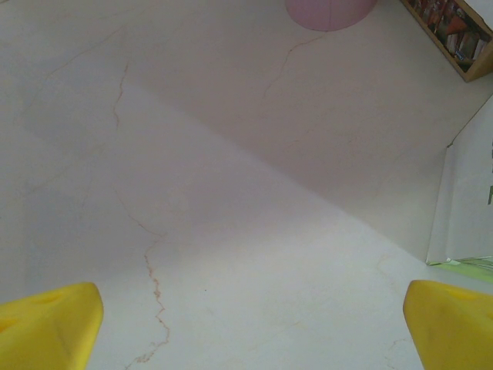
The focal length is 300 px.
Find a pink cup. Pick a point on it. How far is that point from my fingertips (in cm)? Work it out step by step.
Where the fingertips would meet: pixel (252, 297), depth ≈ 9.4 cm
Pink cup: pixel (313, 15), depth ≈ 32.4 cm
Forward = object depth - fingertip depth = 32.4 - 9.4 = 23.0 cm
Right of the fingertips ≈ 7.1 cm
Down from the fingertips ≈ -21.8 cm
Distance = √(forward² + right² + down²) = √(23.0² + 7.1² + (-21.8)²) = 32.5 cm
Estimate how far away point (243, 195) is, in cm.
30.1
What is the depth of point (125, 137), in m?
0.353
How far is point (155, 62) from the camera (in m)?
0.378
